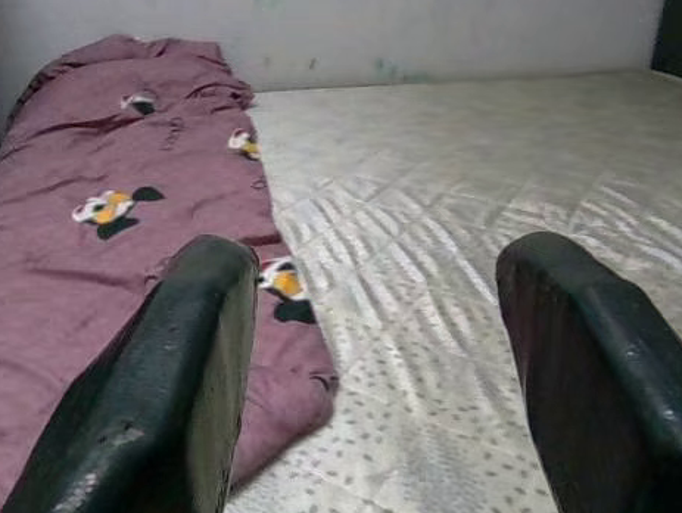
### Find the distance between point <109, 372> and the camera. (in centimeters)
6.4

### What's the camera's distance to the mattress seen at <482, 224> in centimeters?
86.0

### Which one is closer to the lens, point <310, 329> or point <252, 168>, in this image?
point <310, 329>

### The mattress seen at <482, 224> and point <252, 168>: distance in centimeters?
38.9

### What's nearer the camera in this picture, point <311, 419> or point <631, 260>?
point <311, 419>

